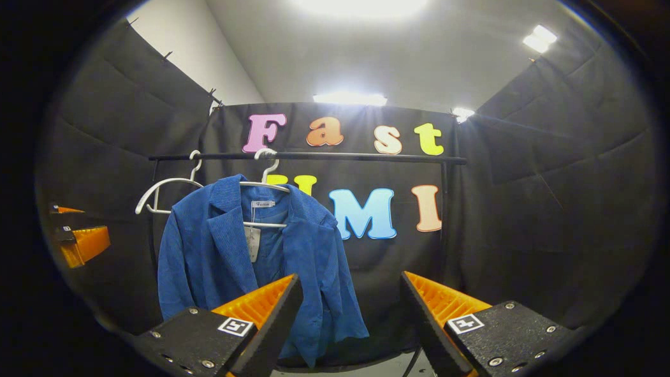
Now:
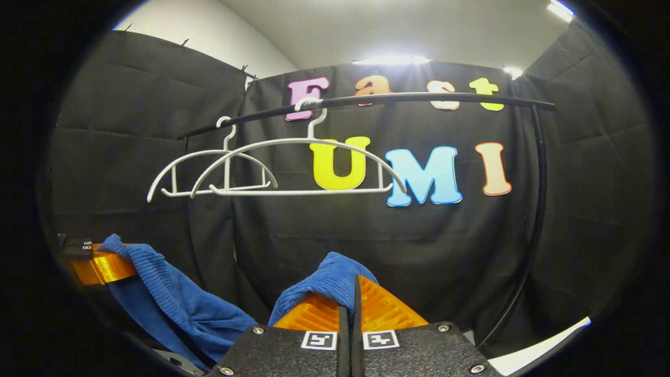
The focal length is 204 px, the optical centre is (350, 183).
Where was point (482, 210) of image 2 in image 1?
[415, 244]
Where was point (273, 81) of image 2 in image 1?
[236, 110]
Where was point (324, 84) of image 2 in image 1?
[282, 121]
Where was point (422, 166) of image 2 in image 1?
[362, 205]
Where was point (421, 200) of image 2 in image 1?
[359, 235]
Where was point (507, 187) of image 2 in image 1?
[439, 225]
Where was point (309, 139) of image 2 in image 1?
[263, 183]
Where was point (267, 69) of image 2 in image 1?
[233, 96]
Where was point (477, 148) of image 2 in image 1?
[414, 190]
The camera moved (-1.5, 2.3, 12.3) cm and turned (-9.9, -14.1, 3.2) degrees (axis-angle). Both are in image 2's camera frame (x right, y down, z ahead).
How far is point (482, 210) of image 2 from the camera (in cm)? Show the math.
Same point in image 1: (415, 244)
Lens distortion: too large to triangulate
Depth by eye ≈ 79.4 cm
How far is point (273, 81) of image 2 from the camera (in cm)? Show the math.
Same point in image 1: (236, 110)
Lens distortion: too large to triangulate
Depth by eye ≈ 119.1 cm
